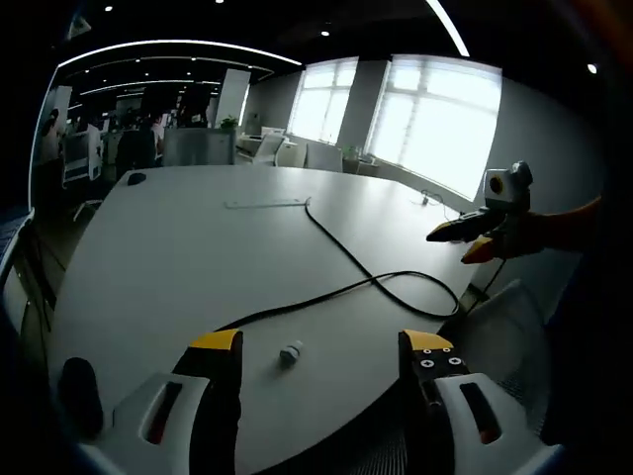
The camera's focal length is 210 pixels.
Operator: Find the depth of pixel column 283, row 178.
Robot: 1012mm.
Operator: Looking at this photo, what's the depth of pixel column 367, row 259?
Robot: 506mm.
Operator: Camera distance of pixel column 400, row 123?
Robot: 2512mm.
Operator: From the camera's viewpoint, is pixel column 225, row 202 closer in than pixel column 305, row 145? Return a boolean.
Robot: True
